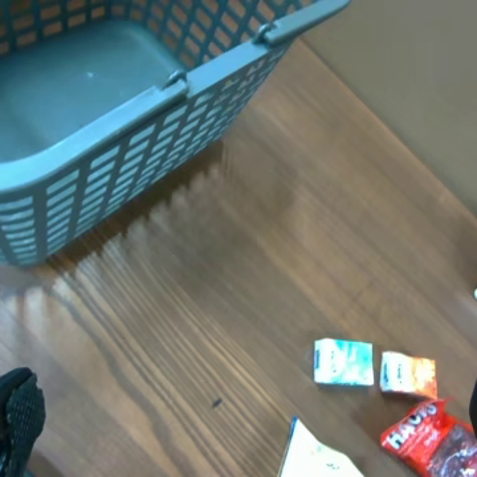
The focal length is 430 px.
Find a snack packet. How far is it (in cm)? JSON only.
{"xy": [408, 372], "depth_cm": 56.1}
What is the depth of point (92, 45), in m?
0.570
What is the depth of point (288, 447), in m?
0.495
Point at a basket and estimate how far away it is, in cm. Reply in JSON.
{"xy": [25, 106], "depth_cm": 50.2}
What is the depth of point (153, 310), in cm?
49.8
